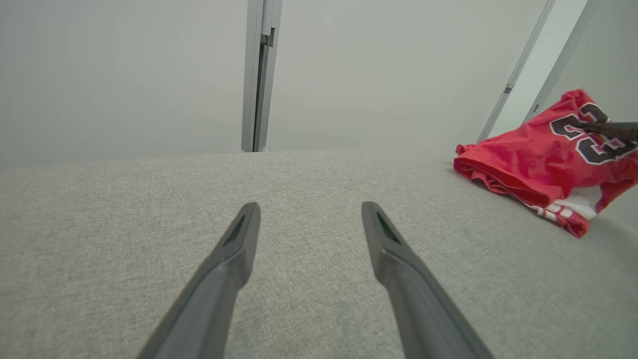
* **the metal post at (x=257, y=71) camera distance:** 54.6cm
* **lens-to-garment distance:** 32.8cm
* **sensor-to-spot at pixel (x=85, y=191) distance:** 18.7cm
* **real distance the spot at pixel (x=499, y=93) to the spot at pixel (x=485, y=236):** 107.3cm
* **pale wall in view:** 1
